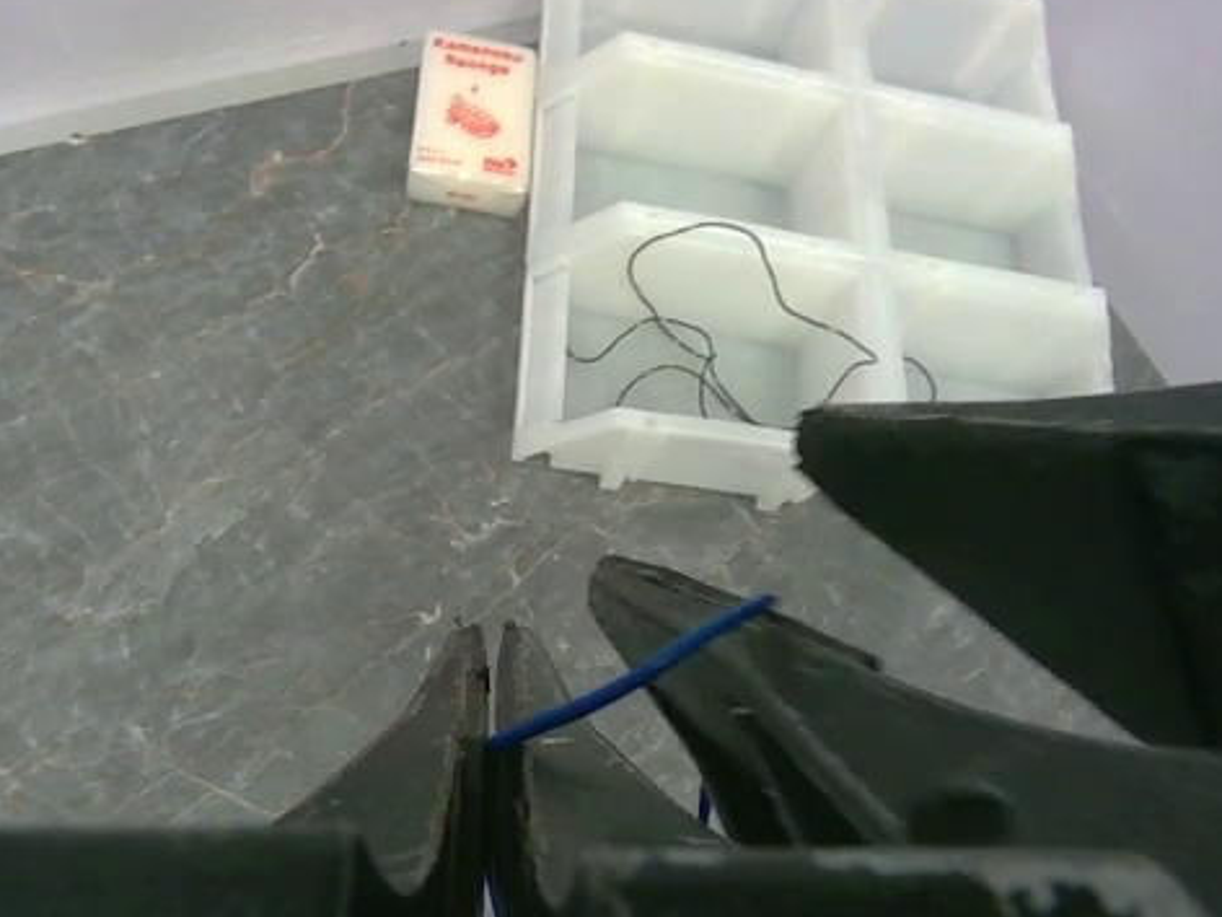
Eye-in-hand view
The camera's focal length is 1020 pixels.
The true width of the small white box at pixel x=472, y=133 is 7 cm.
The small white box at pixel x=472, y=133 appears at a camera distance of 59 cm.
